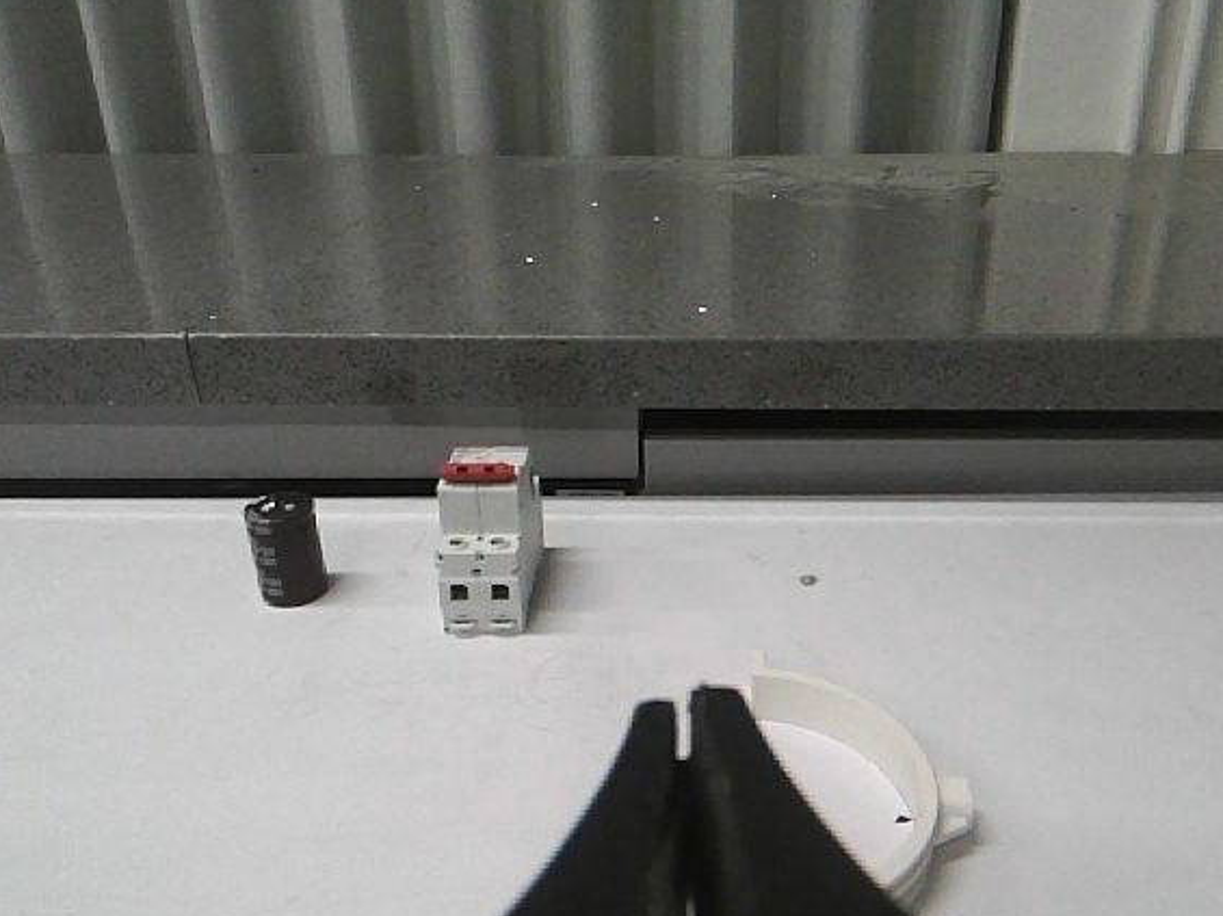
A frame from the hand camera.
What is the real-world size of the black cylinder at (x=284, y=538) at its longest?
around 5.2 cm
